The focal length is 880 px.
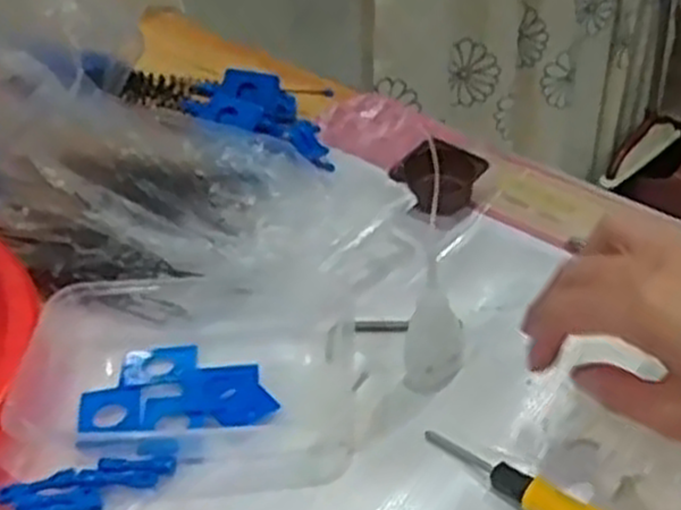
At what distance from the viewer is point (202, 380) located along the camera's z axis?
492mm

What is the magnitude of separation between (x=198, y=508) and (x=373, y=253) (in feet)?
0.723

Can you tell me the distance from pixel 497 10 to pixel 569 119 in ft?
0.917

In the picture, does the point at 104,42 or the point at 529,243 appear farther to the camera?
the point at 104,42

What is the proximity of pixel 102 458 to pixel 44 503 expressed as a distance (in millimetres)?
34

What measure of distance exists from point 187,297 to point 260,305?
0.157 feet

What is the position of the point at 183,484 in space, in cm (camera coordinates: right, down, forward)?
(-7.8, 11.6, 44.6)

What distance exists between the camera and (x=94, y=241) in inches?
21.81

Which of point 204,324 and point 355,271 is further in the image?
point 355,271

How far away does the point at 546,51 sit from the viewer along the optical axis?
1535 mm

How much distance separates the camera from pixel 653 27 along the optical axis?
170.7cm

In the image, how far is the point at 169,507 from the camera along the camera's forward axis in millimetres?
437

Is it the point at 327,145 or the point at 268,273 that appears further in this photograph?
the point at 327,145

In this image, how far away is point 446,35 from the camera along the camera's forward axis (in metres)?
1.358

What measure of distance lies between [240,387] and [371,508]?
107mm

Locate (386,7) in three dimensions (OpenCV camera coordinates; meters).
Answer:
(0.067, -0.343, 1.257)

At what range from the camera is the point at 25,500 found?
442 millimetres

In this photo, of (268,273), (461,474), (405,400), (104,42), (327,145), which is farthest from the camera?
(104,42)

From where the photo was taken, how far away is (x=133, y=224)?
53.2 centimetres

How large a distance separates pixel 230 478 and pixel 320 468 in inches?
1.78

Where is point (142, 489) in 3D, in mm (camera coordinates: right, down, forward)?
(-98, 117, 445)

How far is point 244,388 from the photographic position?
48.5 cm

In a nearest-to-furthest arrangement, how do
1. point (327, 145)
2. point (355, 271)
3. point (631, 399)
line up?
point (631, 399)
point (355, 271)
point (327, 145)
